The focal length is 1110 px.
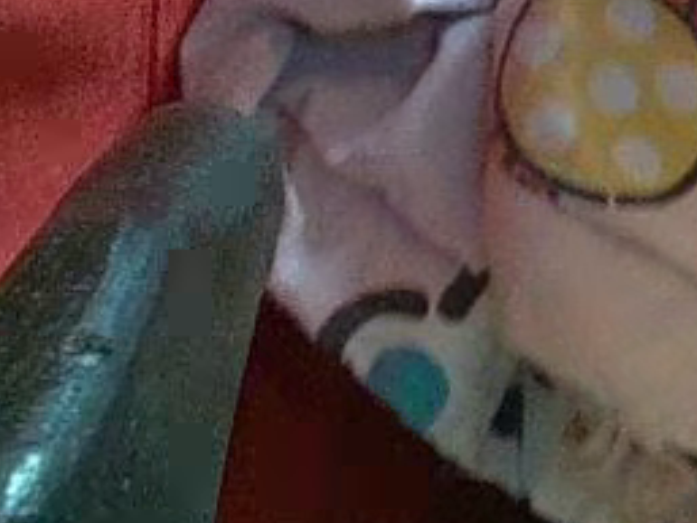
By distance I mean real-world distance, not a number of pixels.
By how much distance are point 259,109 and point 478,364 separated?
4.19 inches

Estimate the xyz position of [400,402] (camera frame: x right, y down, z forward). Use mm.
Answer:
(15, 40, 323)

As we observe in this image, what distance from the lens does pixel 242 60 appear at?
336mm

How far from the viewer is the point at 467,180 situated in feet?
1.031

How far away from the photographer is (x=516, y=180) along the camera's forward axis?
300 mm

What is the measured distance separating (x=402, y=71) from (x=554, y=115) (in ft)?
0.190

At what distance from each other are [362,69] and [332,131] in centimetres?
2.1

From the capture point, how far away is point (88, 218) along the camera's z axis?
0.259 feet

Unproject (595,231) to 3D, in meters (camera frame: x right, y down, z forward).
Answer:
(0.066, -0.008, 0.291)

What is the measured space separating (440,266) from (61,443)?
0.867ft

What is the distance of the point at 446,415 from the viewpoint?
327mm

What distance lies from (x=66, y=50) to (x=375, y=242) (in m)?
0.109

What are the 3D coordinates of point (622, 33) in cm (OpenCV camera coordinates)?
(7.4, -6.2, 28.7)

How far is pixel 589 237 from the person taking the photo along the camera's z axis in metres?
0.291

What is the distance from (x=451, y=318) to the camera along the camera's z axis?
320mm

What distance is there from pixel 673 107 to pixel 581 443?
11.8 centimetres

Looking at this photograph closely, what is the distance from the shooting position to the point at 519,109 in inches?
11.74

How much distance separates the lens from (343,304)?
1.075ft
